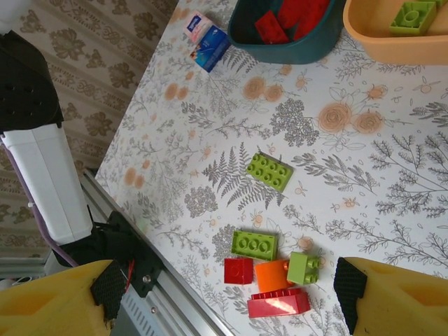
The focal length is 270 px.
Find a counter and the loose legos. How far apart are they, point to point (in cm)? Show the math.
Counter: pixel (392, 176), depth: about 29.0 cm
Loose legos: pixel (269, 269), depth: about 31.9 cm
Gap across the image: about 16.8 cm
Depth gap = 31.9 - 29.0 = 2.9 cm
Distance = sqrt(gap across the image^2 + depth gap^2) = sqrt(16.8^2 + 2.9^2) = 17.0 cm
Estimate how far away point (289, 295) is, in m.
0.30
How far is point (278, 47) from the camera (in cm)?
34.8
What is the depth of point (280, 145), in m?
0.38
